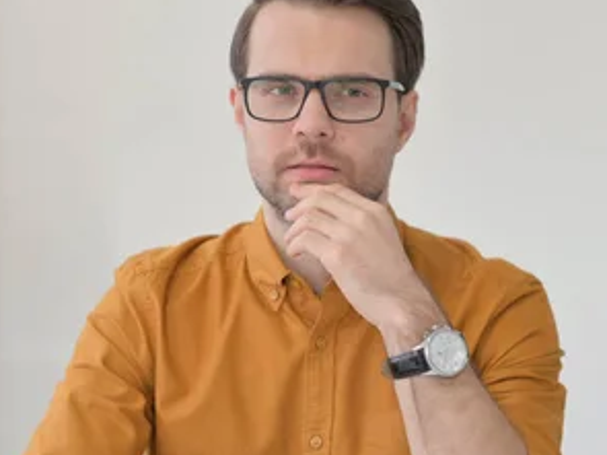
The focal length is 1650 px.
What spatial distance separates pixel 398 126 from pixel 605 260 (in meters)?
1.39

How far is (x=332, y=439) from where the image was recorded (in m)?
2.07

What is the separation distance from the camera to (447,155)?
136 inches

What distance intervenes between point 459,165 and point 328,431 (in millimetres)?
1473

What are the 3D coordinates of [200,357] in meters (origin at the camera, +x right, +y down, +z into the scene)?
(-0.13, 0.17, 2.11)

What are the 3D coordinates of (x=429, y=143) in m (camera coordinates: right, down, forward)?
(0.26, -0.18, 3.46)

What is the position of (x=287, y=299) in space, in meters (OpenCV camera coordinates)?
(-0.02, 0.09, 2.14)

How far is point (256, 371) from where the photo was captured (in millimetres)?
2105

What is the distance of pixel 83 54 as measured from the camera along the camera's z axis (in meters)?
3.42

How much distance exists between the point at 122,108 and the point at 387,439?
60.3 inches

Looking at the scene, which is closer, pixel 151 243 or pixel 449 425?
pixel 449 425

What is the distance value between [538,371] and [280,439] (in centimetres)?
34

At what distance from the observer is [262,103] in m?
2.09

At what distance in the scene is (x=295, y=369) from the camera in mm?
2100

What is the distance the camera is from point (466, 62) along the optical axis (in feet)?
11.4

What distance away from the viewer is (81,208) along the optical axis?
3404mm

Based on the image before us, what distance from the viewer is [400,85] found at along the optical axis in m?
2.16

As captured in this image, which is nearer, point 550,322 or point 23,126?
point 550,322

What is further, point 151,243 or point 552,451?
point 151,243

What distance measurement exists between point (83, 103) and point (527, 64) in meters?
0.93

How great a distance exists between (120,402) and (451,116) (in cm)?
158
